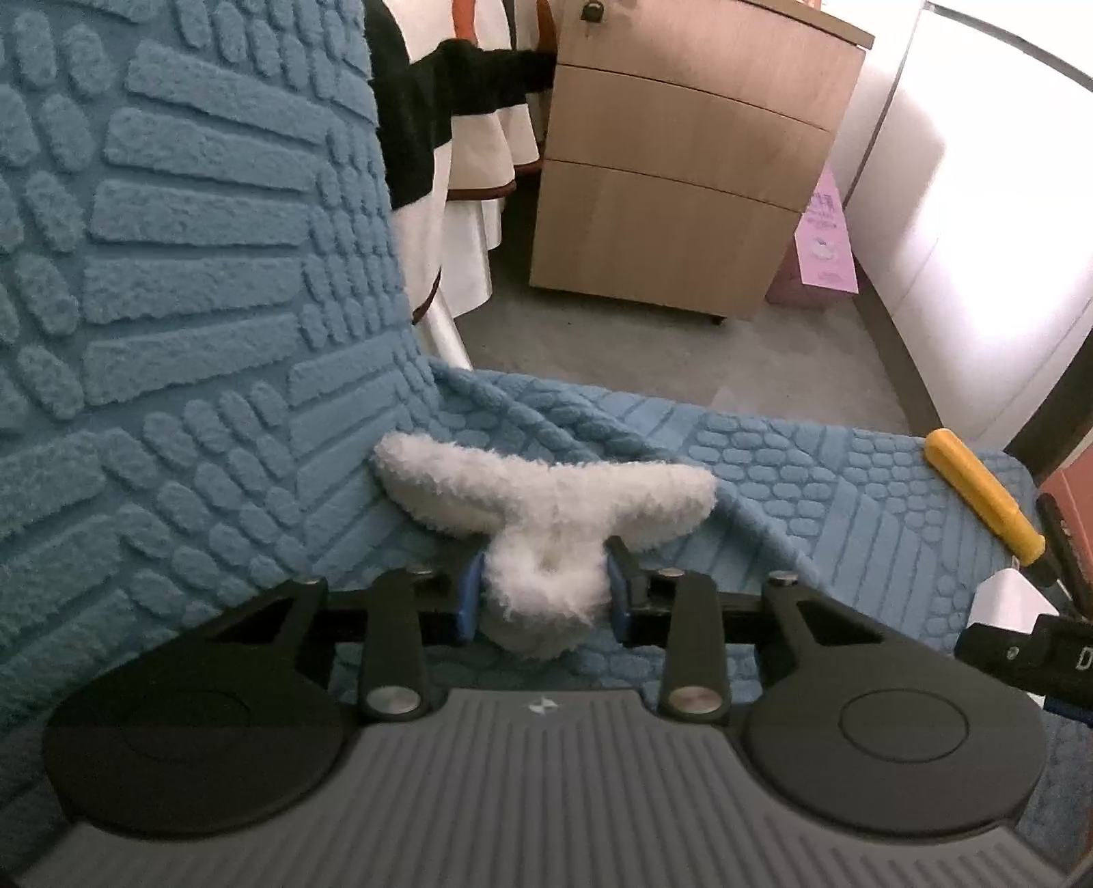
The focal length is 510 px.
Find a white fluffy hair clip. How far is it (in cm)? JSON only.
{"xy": [547, 506], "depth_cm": 13.4}
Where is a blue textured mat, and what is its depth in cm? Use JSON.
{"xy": [786, 479], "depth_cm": 19.6}
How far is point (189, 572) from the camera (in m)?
0.078
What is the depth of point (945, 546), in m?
0.179
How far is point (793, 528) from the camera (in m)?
0.182
